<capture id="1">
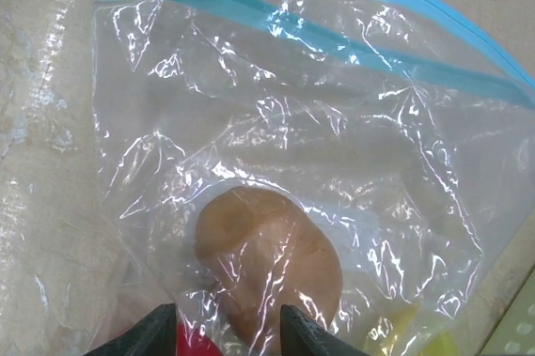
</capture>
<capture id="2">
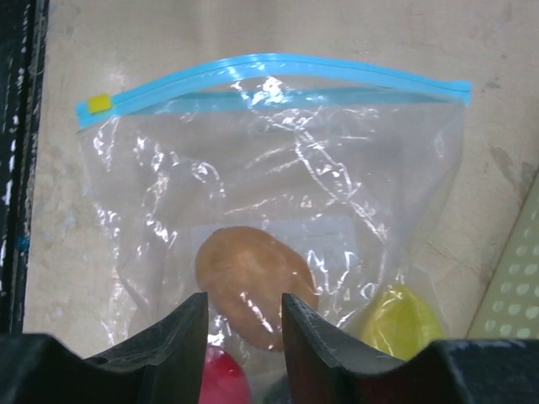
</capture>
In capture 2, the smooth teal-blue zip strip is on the left.
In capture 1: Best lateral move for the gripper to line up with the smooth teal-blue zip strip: right.
